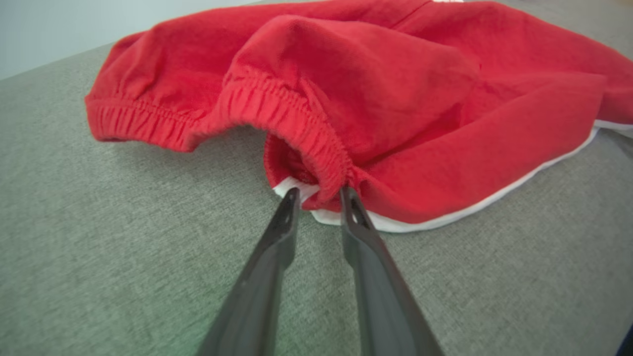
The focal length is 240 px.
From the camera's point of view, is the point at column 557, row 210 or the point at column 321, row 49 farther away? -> the point at column 557, row 210
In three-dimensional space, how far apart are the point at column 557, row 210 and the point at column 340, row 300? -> approx. 0.121 m
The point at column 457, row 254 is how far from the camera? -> approx. 0.102 m
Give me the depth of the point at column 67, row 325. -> approx. 0.081 m
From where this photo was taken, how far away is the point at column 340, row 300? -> approx. 0.090 m
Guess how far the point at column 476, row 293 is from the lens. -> approx. 0.094 m
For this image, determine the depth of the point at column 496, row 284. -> approx. 0.097 m
